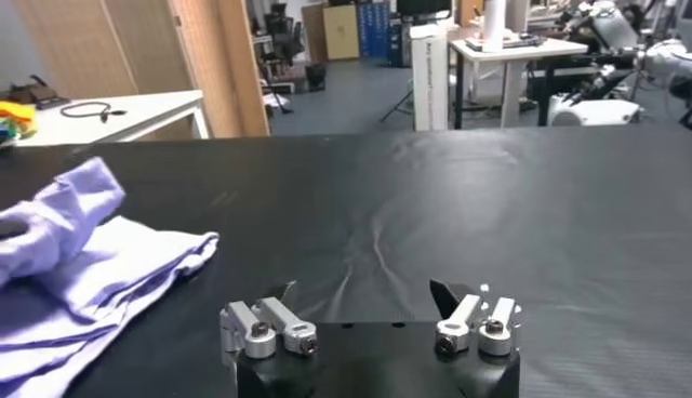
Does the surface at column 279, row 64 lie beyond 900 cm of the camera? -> no
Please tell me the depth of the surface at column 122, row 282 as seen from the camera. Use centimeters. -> Around 27.9 cm.
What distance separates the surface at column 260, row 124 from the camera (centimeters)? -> Around 232.0 cm.
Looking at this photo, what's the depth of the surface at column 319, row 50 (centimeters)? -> 744.6 cm or so.
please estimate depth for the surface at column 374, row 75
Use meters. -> I'd estimate 5.645 m.
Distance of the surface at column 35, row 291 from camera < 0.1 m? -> no
